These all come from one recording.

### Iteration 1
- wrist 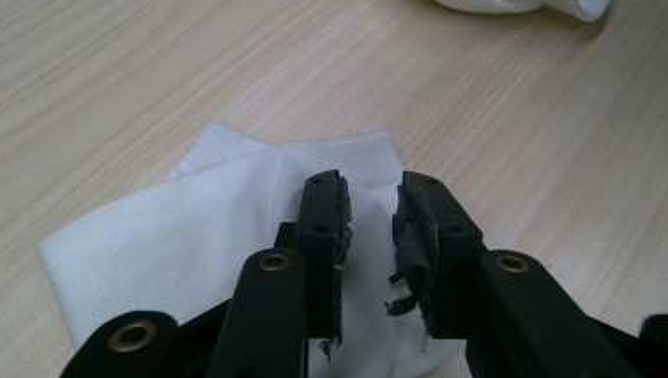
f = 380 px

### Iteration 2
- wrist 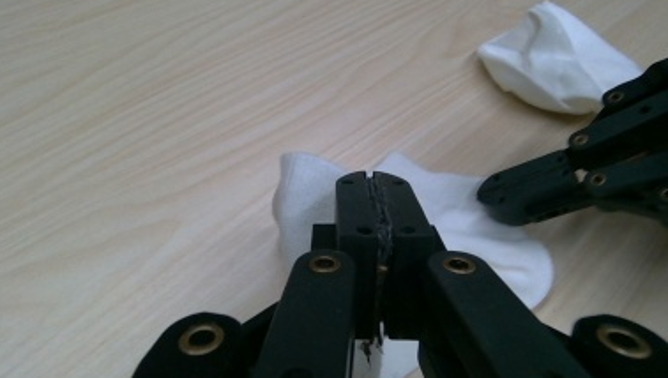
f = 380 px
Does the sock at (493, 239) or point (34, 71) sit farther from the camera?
point (34, 71)
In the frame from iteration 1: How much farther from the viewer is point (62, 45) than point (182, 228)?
roughly 4.1 centimeters
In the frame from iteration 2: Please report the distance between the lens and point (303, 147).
roughly 20.7 centimeters
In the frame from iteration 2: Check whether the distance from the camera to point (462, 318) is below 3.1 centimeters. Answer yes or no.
no
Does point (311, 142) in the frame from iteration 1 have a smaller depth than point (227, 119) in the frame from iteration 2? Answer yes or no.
yes
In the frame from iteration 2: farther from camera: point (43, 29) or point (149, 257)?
point (43, 29)
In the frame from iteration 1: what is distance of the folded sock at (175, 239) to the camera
roughly 11.0 centimeters
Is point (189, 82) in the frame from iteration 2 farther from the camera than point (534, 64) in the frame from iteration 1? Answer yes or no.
yes
